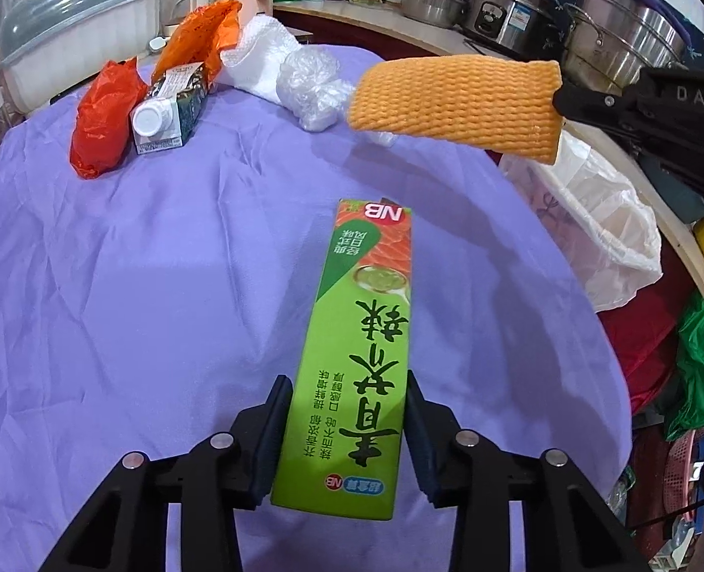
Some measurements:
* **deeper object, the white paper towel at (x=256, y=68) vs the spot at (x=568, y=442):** white paper towel at (x=256, y=68)
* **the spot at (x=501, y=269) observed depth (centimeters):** 20.6
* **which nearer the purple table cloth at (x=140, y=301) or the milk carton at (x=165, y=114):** purple table cloth
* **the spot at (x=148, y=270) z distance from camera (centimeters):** 15.2
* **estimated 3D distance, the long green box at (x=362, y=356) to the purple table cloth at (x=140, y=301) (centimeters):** 12.5
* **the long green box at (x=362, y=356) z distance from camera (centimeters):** 10.9
